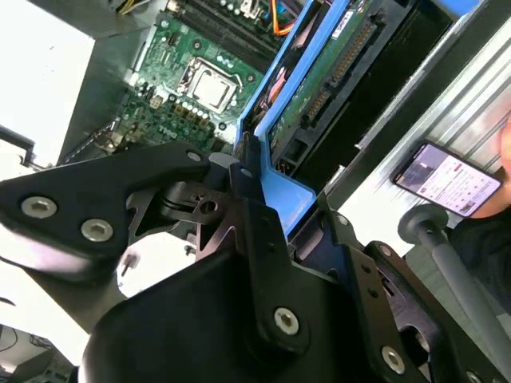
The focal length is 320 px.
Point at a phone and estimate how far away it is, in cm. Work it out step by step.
Pixel: (433, 173)
Opposite edges: (435, 203), (458, 156)
Span in the image = √((458 - 435)² + (203 - 156)²) = 52 px
Actual span ≈ 8.0 cm
Depth = focal length × actual span / span in the image = 320 × 8.0 / 52 = 49.2 cm
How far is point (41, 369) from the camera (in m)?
1.91
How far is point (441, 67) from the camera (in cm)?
24.3
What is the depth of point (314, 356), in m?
0.07
